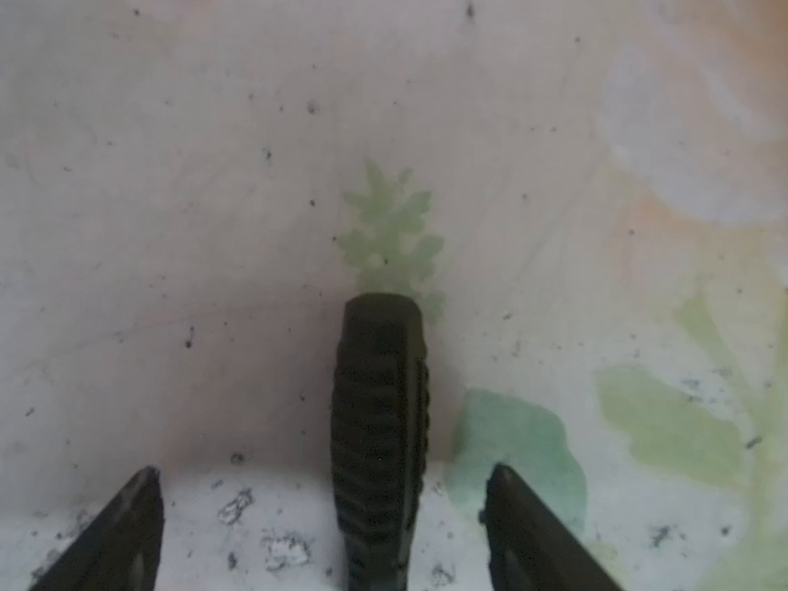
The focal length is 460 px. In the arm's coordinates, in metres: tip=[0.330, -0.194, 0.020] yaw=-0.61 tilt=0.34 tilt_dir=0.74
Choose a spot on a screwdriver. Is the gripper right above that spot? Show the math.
Screwdriver: at (379, 443)
Spot straight below the gripper: (324, 503)
Offset right in the picture ≈ 0.010 m
Offset up in the picture ≈ 0.018 m
Picture right, in the arm's axes = (cos(yaw), sin(yaw)) = (cos(-0.61), sin(-0.61)) = (0.820, -0.573)
Picture up, in the arm's axes = (-sin(yaw), cos(yaw)) = (0.573, 0.820)
Move = offset right × picture right + offset up × picture up = 0.010 × (0.820, -0.573) + 0.018 × (0.573, 0.820) = (0.019, 0.009) m
New position = tip + move = (0.330, -0.194) + (0.019, 0.009) = (0.349, -0.185) m
Length of the move = √(0.019² + 0.009²) = 0.021 m
Lined up (within 0.02 m)? 0.021 ≥ 0.02, so no
